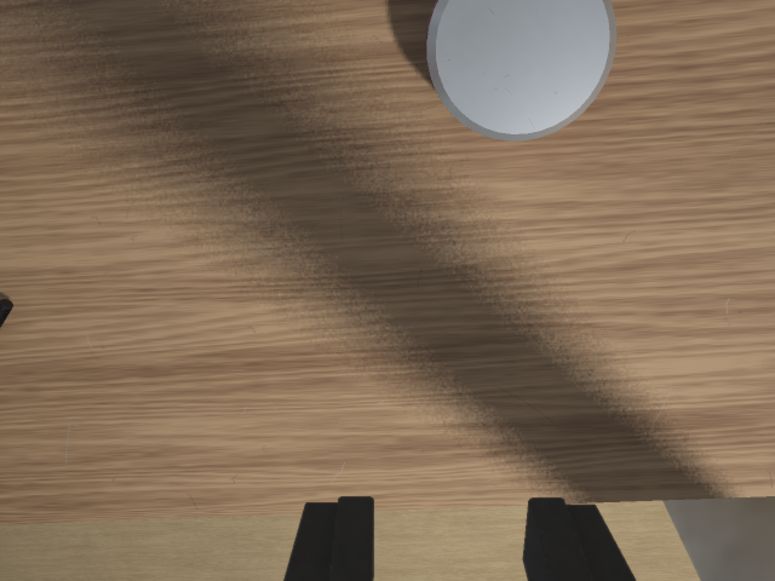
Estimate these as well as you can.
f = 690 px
Operator: How far apart are the fingertips and the can (inches)? Round it. Write numbers in words.
Robot: Ten inches.
Operator: Does point (67, 166) lie closer than 9.3 inches to the tips of the claw? True or false?
Robot: False.
Operator: Compute the depth of point (740, 96) in camera coordinates. In inches, please. Round it. Write numbers in words.
Robot: Fourteen inches.
Operator: To center point (740, 96) on the gripper's axis, what sideways and vertical motion is required (inches)? Round it. Write numbers in words.
Robot: Seven inches to the right, then two inches up.
Operator: Point (346, 301), relative to the gripper: left side or right side?
Robot: Left.
Operator: Estimate the distance between the camera and point (346, 301). In inches, please. Round it. Write numbers in words.
Robot: Sixteen inches.
